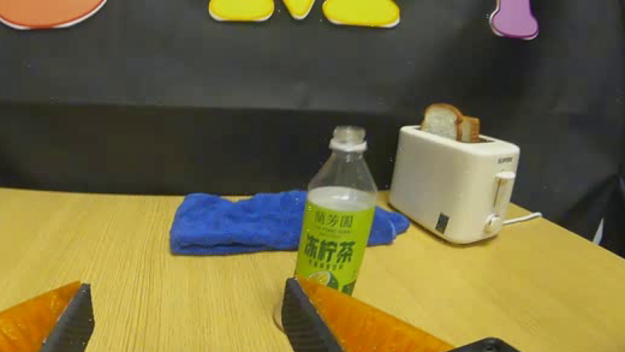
Q: How far does the camera sit from the spot at (x=369, y=297)?
Options: 19.8 centimeters | 40.0 centimeters
A: 40.0 centimeters
Q: Is it the spot at (x=249, y=219) or the spot at (x=188, y=336) that's farther from the camera?
Options: the spot at (x=188, y=336) | the spot at (x=249, y=219)
A: the spot at (x=249, y=219)
Q: Work out how far the spot at (x=34, y=273) is from the camera's viewpoint.
Options: 33.3 centimeters | 17.9 centimeters
A: 33.3 centimeters
Q: How much distance separates the camera from the spot at (x=189, y=219)?
Options: 30.1 centimeters | 18.3 centimeters | 49.5 centimeters
A: 49.5 centimeters
Q: Estimate depth: the spot at (x=435, y=327).
Options: 34.8 centimeters | 5.4 centimeters | 10.1 centimeters | 18.7 centimeters
A: 34.8 centimeters
Q: Estimate the distance that separates the spot at (x=45, y=34) and the spot at (x=369, y=297).
Options: 33.5 centimeters | 67.5 centimeters
A: 67.5 centimeters
Q: What's the depth of the spot at (x=45, y=34) in this frame?
Options: 29.0 centimeters | 49.8 centimeters
A: 49.8 centimeters
